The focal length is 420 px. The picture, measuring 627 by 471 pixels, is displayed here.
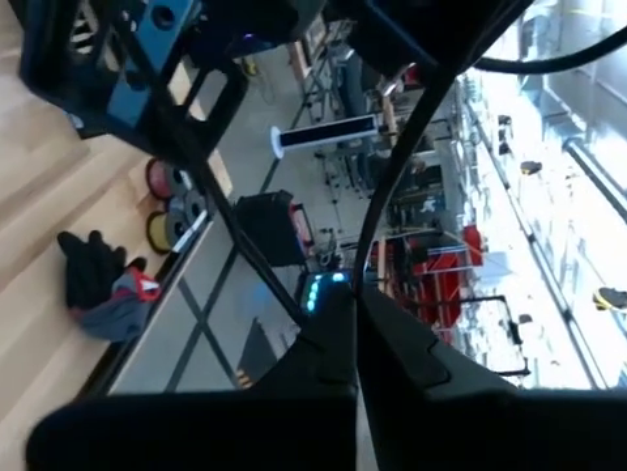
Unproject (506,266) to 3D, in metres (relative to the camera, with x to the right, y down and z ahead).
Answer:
(2.244, 0.357, 4.881)

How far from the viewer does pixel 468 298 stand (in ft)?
15.523

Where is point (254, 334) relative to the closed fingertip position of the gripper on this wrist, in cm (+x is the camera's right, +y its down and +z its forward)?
(-45.4, 71.8, 305.6)

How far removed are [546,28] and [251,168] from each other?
3528mm

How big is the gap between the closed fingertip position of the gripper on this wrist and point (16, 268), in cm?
42.5

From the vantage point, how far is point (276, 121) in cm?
438.2

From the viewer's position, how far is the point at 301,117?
5260 millimetres

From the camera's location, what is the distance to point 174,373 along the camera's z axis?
2.132 metres

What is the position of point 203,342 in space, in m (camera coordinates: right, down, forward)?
(-0.638, 0.617, 2.453)

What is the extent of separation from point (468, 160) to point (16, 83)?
5.448m

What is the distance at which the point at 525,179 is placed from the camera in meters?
5.148

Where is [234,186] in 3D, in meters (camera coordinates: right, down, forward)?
(-0.588, -0.366, 3.166)

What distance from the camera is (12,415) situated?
385 millimetres

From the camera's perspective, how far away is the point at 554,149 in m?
4.872

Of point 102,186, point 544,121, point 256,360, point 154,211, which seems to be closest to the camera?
point 102,186

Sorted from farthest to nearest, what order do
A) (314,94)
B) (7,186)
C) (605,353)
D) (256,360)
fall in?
(314,94)
(605,353)
(256,360)
(7,186)

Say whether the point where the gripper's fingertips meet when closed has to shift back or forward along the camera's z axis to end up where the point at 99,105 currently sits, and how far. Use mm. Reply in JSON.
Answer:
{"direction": "forward", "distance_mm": 33}

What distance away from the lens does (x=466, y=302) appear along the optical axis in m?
4.723

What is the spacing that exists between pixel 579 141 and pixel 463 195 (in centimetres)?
138.1

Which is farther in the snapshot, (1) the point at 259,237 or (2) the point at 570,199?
(2) the point at 570,199

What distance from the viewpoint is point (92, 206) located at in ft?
1.696

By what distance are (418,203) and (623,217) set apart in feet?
7.290

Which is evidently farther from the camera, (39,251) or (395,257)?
(395,257)

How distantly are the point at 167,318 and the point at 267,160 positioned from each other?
2.129 m

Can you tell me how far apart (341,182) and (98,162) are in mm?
5496

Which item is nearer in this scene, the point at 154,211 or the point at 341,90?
the point at 154,211

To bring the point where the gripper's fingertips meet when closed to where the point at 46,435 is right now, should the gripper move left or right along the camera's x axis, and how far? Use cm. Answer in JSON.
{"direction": "left", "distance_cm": 3.4}
